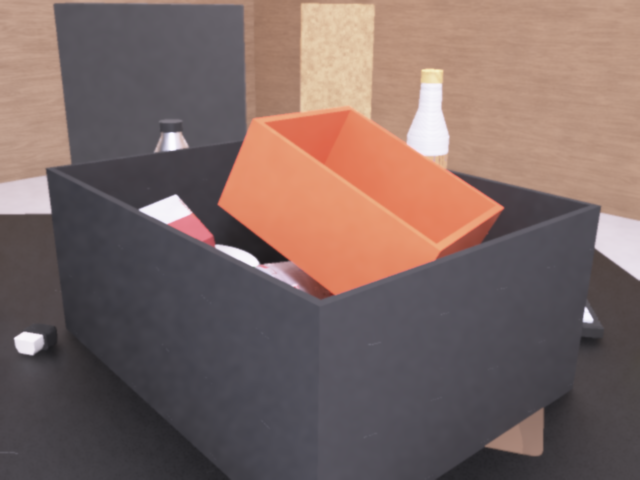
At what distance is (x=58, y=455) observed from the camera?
0.505 metres

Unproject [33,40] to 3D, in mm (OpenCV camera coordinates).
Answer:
(-1489, -1037, 3508)

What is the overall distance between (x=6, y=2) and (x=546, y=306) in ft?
11.664

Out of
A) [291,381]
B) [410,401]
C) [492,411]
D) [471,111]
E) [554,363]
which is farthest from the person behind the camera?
[471,111]

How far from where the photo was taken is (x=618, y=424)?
1.807 ft

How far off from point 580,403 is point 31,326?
0.515 metres

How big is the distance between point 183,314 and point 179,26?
1446 millimetres

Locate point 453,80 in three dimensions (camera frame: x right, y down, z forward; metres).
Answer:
(0.706, -0.843, 3.567)

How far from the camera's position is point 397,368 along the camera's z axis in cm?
41.9

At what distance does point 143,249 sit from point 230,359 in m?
0.124

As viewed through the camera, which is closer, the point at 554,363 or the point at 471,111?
the point at 554,363

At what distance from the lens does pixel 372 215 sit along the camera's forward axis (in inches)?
17.74

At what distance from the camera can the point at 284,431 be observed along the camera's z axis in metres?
0.413

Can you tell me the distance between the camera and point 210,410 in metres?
0.484

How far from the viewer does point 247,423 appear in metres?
0.446

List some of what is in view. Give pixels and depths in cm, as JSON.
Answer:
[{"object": "plug", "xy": [36, 338], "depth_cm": 64.2}]

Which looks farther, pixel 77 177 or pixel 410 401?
pixel 77 177

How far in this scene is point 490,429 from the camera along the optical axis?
52.0cm
